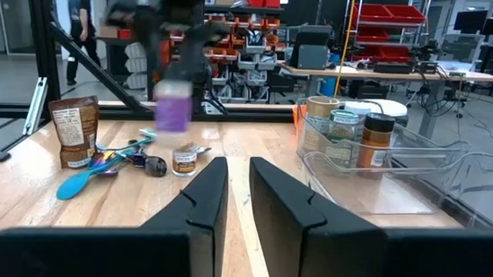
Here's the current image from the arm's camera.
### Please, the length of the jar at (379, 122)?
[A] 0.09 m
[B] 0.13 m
[A]

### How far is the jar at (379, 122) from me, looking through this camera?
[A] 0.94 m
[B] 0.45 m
[B]

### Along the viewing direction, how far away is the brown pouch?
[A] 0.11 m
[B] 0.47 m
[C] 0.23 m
[B]

